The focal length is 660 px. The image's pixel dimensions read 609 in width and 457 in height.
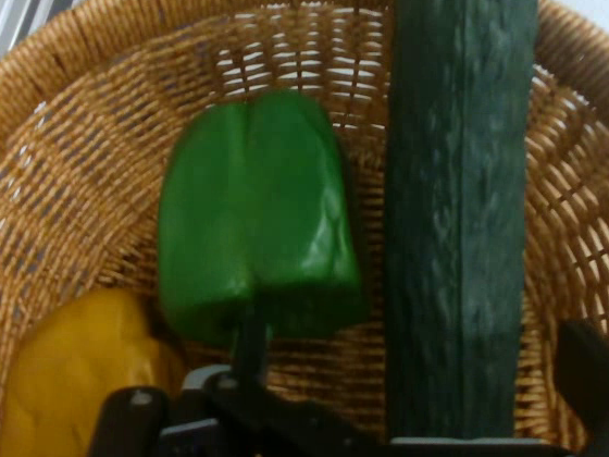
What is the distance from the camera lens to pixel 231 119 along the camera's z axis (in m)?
0.21

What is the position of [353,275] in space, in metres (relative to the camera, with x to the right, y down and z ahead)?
(0.015, 0.014, 0.195)

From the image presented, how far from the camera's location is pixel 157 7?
22.6 cm

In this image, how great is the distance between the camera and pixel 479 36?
17.1 centimetres

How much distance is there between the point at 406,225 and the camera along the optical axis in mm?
178

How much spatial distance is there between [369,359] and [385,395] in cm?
5.0

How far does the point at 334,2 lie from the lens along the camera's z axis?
0.23m

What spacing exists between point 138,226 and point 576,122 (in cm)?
16.7

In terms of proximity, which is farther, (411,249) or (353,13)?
(353,13)

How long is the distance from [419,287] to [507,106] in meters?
0.05

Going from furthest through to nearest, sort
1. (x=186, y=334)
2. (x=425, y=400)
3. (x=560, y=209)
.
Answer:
(x=560, y=209), (x=186, y=334), (x=425, y=400)

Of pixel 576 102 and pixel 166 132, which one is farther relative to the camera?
pixel 166 132

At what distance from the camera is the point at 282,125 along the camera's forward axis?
20.7 cm

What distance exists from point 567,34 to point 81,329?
0.569ft

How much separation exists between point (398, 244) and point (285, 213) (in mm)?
35

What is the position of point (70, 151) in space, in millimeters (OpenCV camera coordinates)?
(-88, -29, 246)

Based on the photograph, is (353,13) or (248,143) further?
(353,13)

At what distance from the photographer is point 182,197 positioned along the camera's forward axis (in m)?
0.20

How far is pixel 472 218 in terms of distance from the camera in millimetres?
172

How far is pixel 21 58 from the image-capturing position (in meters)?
0.22

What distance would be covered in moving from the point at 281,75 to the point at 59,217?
10.1 cm

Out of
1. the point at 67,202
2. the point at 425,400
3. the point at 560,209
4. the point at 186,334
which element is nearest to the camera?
the point at 425,400

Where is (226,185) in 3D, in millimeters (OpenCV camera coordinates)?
(-24, -13, 201)
